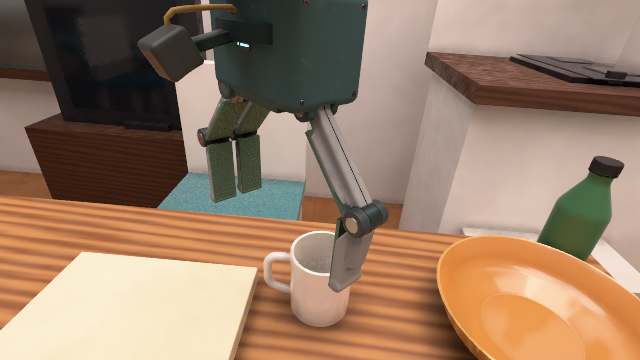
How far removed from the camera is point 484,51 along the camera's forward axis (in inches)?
50.61

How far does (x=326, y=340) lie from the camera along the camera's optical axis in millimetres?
405

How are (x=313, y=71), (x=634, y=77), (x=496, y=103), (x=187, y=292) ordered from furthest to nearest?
(x=634, y=77) → (x=496, y=103) → (x=187, y=292) → (x=313, y=71)

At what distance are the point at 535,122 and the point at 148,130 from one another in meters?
1.462

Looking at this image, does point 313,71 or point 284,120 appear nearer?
point 313,71

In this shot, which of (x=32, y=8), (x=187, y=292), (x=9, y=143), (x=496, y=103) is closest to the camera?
(x=187, y=292)

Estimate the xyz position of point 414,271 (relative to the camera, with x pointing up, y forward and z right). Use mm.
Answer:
(-145, 519, 150)

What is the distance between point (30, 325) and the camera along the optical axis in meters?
0.371

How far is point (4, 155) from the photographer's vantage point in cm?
209.0

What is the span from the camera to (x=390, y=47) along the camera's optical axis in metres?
1.641

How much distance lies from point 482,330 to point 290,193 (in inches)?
33.49

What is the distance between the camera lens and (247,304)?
0.423 meters

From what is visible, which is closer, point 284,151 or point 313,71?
point 313,71

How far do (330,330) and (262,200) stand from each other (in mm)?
767

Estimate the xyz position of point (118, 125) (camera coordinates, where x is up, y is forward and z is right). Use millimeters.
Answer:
(247, 1481, -912)

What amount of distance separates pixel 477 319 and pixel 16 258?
0.672 m

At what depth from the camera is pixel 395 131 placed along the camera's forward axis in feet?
6.072

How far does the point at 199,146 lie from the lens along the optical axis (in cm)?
122.9

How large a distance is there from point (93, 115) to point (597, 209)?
5.767 feet

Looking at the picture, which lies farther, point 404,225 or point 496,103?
point 404,225

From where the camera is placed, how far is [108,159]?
1.455 m

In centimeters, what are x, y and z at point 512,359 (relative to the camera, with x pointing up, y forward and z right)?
(-21.3, 38.9, 22.9)

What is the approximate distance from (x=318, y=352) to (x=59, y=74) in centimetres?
162.1
